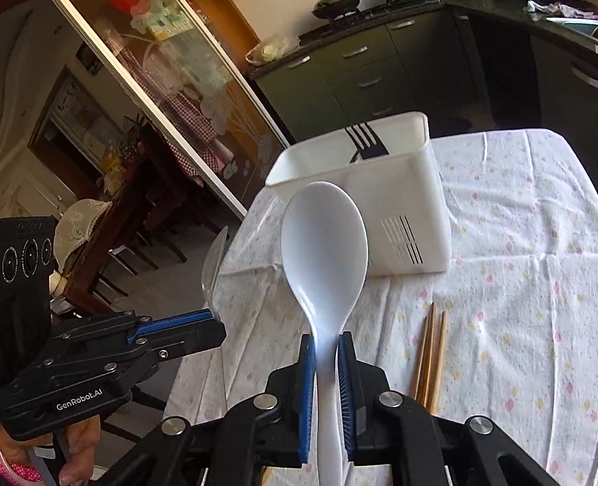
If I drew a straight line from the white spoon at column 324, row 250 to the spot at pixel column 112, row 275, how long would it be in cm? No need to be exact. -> 356cm
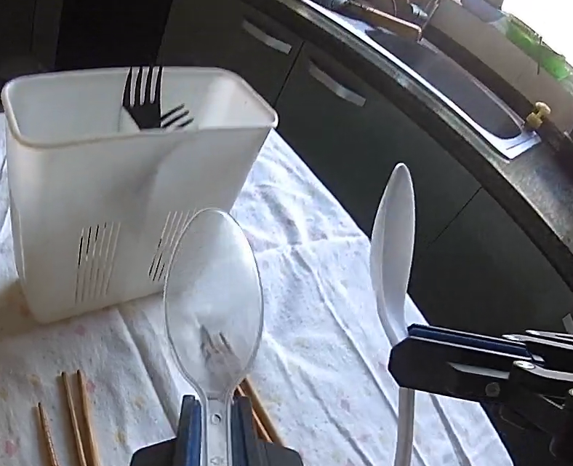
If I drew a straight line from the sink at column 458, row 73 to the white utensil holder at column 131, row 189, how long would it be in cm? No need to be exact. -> 102cm
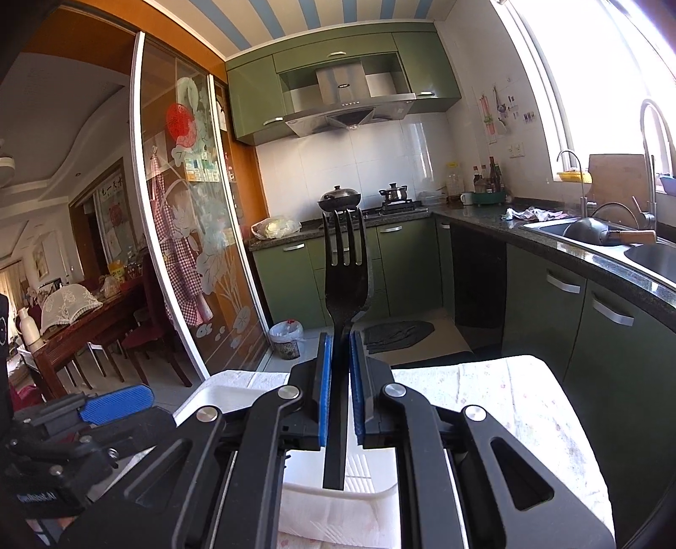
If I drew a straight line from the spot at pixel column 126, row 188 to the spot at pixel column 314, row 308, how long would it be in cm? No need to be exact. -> 272cm
